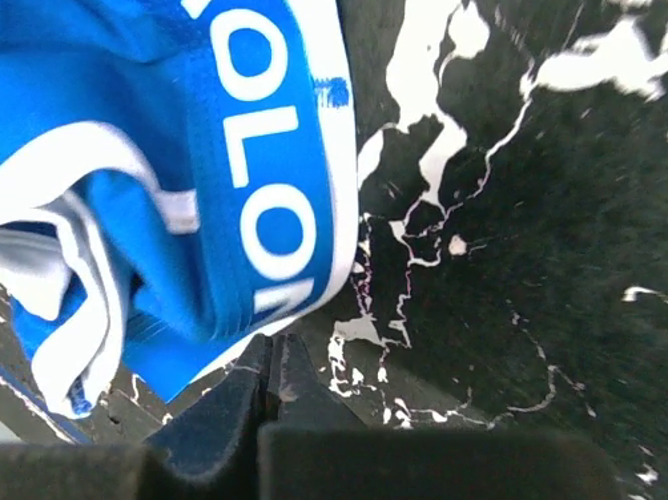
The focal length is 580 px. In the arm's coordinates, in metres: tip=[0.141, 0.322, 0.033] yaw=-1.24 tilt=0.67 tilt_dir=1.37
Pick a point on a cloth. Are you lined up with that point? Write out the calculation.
Cloth: pixel (89, 100)
Going straight down, the gripper lands at: (309, 315)
Gap right in the image: about -0.023 m
Gap up in the image: about 0.065 m
Image right, in the arm's axes = (cos(yaw), sin(yaw)) = (cos(-1.24), sin(-1.24)) = (0.325, -0.946)
Image up, in the arm's axes = (-sin(yaw), cos(yaw)) = (0.946, 0.325)
Move = gap right * image right + gap up * image up = -0.023 * (0.325, -0.946) + 0.065 * (0.946, 0.325) = (0.054, 0.043) m
Goal = tip + move = (0.141, 0.322) + (0.054, 0.043) = (0.195, 0.365) m
Length of the move = sqrt(0.054^2 + 0.043^2) = 0.069 m
Lined up (within 0.02 m)? 0.069 >= 0.02, so no
